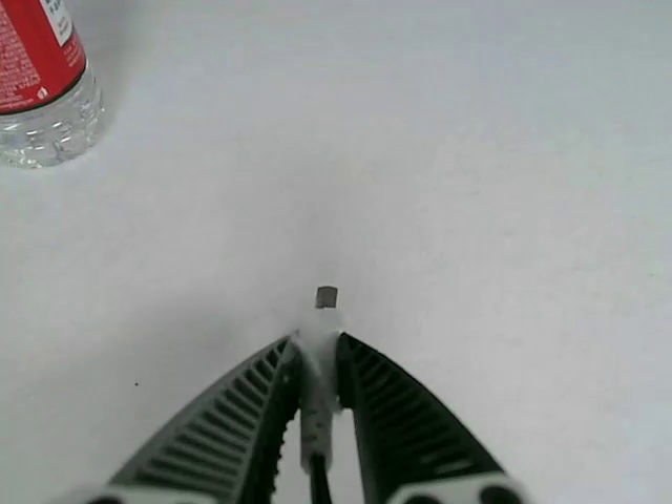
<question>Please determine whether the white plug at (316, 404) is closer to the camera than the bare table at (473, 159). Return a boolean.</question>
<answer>true</answer>
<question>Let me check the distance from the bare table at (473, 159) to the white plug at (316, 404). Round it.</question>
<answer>0.14 metres</answer>
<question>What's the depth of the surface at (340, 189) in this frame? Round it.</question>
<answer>0.20 metres</answer>
